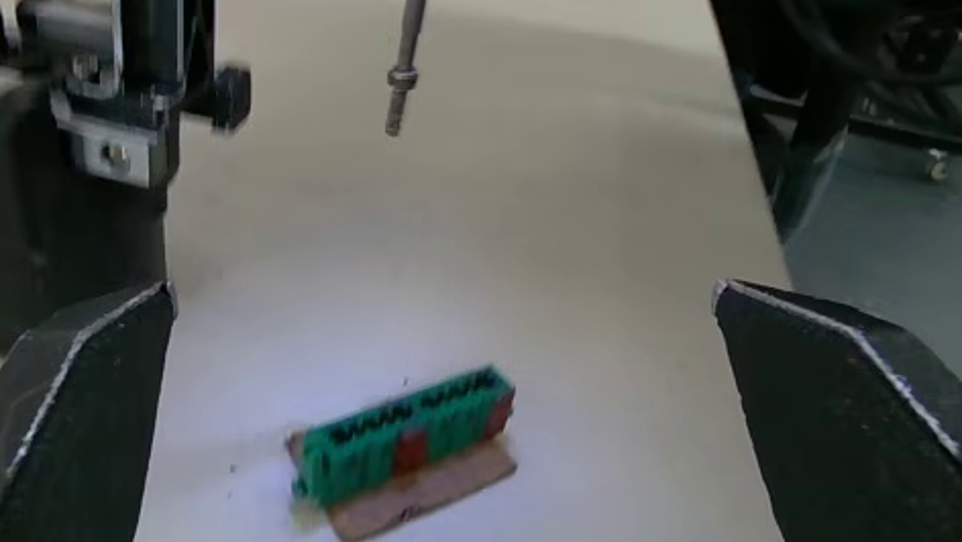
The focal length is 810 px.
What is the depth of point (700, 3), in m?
0.48
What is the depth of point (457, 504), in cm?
16.5
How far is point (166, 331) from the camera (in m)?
0.10
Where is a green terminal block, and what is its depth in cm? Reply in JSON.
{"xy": [382, 443], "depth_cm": 15.7}
